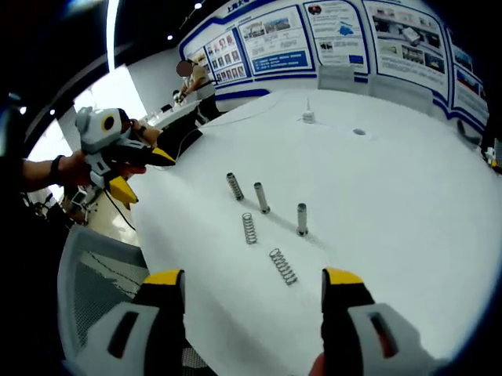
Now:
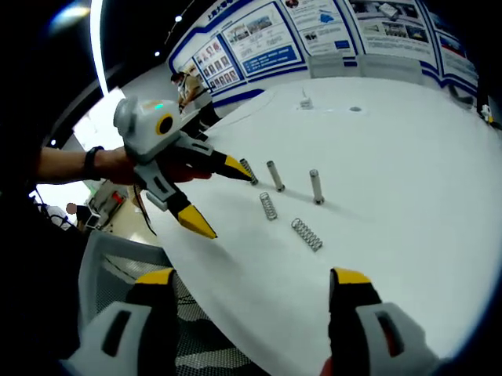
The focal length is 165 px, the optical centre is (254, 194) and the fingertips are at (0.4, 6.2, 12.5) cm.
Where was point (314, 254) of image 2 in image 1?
[287, 288]
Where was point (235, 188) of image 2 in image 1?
[220, 200]
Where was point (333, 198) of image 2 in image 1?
[317, 230]
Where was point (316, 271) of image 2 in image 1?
[288, 303]
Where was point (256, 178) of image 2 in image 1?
[242, 194]
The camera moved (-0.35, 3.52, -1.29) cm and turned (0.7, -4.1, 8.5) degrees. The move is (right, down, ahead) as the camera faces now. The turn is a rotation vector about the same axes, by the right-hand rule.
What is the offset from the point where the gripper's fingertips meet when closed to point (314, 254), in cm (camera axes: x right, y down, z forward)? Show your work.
Match in image 1: (287, 288)
Lens distortion: too large to triangulate
Estimated depth ≈ 18.3 cm
Right of the camera ≈ 7.3 cm
Down from the camera ≈ 7.5 cm
From the fingertips = (right, down, depth) - fingertips = (7.3, 7.5, 18.3) - (0.4, 6.2, 12.5) = (6.9, 1.3, 5.8) cm
Is that point where the fingertips would close? no
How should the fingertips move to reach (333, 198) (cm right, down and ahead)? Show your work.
Match in image 1: (317, 230)
Lens distortion: too large to triangulate
Estimated depth ≈ 22.6 cm
Right of the camera ≈ 11.9 cm
Down from the camera ≈ 0.7 cm
From the fingertips = (right, down, depth) - fingertips = (11.9, 0.7, 22.6) - (0.4, 6.2, 12.5) = (11.5, -5.5, 10.1) cm
Is that point where the fingertips would close? no
